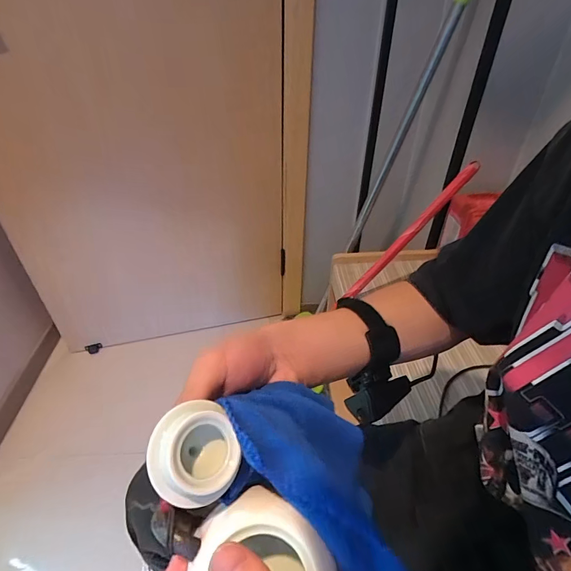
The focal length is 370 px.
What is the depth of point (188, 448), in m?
0.19
